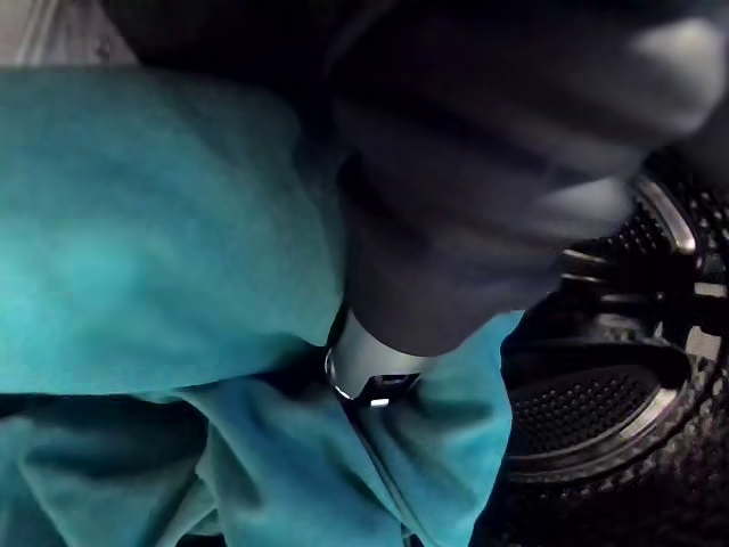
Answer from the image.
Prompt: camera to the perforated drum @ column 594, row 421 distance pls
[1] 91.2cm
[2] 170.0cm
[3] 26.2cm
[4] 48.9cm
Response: [4]

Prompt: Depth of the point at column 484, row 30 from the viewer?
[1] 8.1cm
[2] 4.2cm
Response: [2]

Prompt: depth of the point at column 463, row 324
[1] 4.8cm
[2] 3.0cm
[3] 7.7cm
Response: [3]

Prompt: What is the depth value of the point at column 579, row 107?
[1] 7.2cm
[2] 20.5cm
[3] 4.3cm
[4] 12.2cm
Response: [3]

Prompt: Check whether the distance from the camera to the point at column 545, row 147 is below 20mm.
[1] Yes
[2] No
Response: [2]

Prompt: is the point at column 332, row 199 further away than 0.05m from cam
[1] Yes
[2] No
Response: [1]

